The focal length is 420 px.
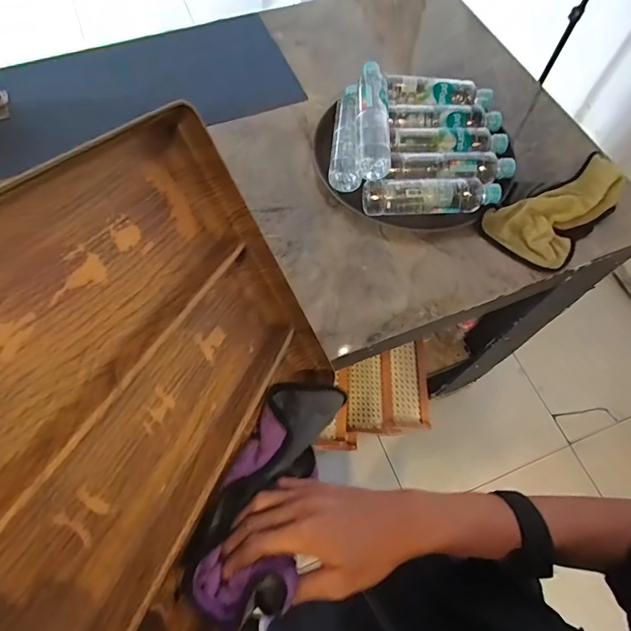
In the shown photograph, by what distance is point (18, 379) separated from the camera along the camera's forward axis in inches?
9.53

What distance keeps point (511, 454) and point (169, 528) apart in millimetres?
1338

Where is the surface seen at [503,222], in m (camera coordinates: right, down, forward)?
(0.300, -0.148, 0.664)

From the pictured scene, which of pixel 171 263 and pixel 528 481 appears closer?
pixel 171 263

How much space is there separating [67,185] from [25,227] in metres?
0.04

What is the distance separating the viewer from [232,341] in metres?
0.41

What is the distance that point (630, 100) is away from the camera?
5.612ft

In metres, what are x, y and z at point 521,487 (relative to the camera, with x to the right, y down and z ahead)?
(0.669, 0.557, 1.352)

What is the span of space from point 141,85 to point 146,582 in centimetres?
99.4

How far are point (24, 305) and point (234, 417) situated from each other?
0.602 ft

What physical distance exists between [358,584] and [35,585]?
0.21 m

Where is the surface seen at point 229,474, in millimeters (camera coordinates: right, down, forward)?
(-75, 140, 365)

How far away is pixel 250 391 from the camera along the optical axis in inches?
15.22

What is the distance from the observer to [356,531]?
1.081ft

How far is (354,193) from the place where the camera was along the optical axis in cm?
69.2

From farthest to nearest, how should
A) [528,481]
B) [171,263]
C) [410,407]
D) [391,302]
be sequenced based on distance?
[528,481], [410,407], [391,302], [171,263]

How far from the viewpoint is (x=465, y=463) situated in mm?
1342

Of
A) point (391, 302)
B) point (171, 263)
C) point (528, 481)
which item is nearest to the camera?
point (171, 263)

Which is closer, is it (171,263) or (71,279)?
(71,279)

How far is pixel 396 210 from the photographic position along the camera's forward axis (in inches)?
27.23

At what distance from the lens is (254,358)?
426 millimetres

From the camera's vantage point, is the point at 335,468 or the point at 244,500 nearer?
the point at 244,500

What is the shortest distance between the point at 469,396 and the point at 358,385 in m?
0.61
